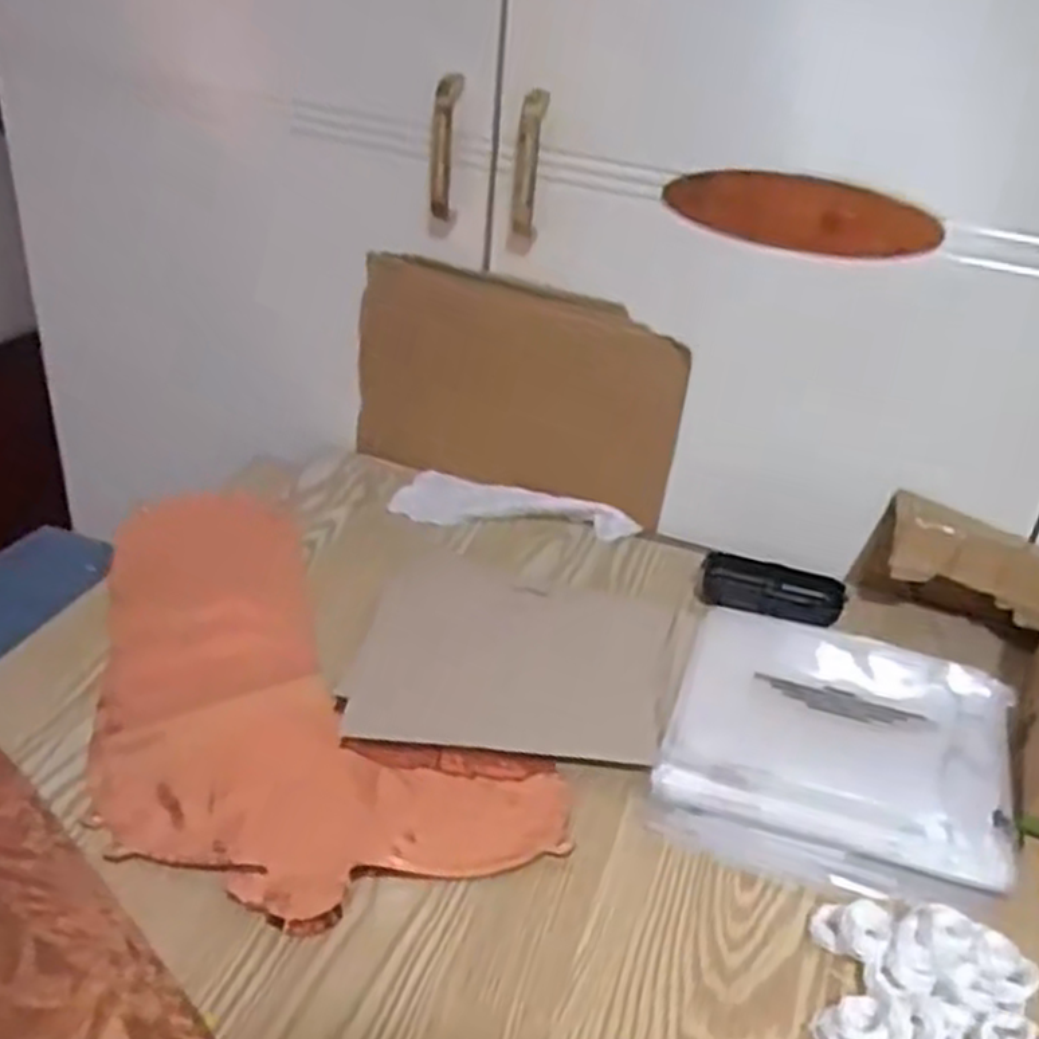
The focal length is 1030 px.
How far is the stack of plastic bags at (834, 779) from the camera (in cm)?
65.7
